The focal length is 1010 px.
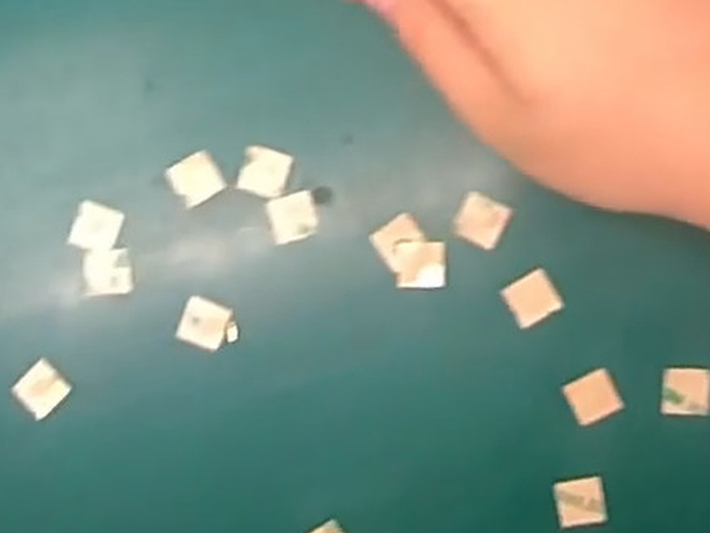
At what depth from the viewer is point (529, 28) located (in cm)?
24.9

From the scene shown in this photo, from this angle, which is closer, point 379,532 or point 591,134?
point 591,134

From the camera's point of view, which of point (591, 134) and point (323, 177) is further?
point (323, 177)

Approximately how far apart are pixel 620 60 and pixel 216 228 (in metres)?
0.162

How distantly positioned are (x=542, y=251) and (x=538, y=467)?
0.250ft

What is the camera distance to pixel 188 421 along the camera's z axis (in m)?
0.364

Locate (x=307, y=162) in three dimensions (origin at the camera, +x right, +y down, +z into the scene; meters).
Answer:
(-0.016, -0.035, 0.347)

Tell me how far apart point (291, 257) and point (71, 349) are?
85 millimetres

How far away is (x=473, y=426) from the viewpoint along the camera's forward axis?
0.350 m

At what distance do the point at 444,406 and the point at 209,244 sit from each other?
9.9 centimetres

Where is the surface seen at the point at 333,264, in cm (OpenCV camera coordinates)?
(-0.7, -0.1, 34.9)

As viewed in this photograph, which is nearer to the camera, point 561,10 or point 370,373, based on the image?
point 561,10

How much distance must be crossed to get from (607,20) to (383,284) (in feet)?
0.435

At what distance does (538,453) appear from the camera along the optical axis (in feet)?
1.133

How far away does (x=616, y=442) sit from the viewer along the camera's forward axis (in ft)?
1.108

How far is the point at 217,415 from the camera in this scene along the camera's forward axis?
0.363 m

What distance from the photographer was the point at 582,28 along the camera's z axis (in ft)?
0.805

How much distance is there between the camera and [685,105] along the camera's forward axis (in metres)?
0.246

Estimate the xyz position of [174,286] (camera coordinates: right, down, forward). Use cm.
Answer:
(-6.2, 0.7, 36.1)

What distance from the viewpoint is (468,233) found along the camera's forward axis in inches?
13.30
